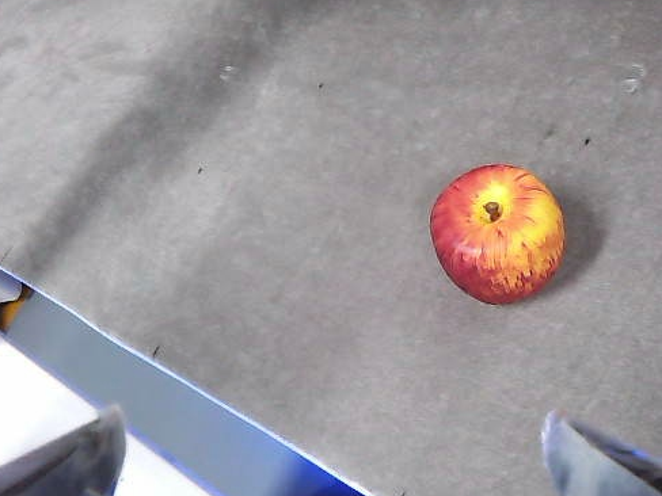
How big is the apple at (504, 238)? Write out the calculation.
Real size ≈ 7.4 cm
Edges: (450, 184), (547, 281)
Size in pixels = √((547 - 450)² + (281 - 184)²) = 137 px
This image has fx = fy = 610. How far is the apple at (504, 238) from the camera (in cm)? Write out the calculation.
Distance from the camera = focal length × real size / size in pixels = 610 × 7.4 / 137 = 32.9 cm
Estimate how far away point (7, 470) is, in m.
0.100
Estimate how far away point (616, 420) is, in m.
0.318
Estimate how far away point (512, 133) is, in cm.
40.6
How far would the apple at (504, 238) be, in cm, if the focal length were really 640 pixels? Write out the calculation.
Distance from the camera = focal length × real size / size in pixels = 640 × 7.4 / 137 = 34.6 cm
